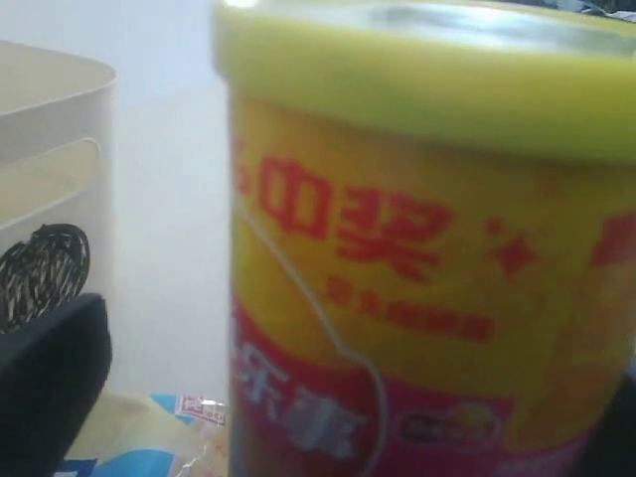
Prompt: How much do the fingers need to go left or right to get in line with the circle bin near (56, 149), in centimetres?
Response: Roughly 12.3 cm left.

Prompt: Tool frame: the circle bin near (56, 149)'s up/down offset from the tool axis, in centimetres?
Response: Roughly 2.0 cm up.

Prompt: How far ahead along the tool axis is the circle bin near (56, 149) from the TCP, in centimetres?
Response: About 12.5 cm, forward only.

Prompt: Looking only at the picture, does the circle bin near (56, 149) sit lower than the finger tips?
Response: No.

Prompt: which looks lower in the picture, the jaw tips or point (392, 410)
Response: Point (392, 410) is lower in the picture.

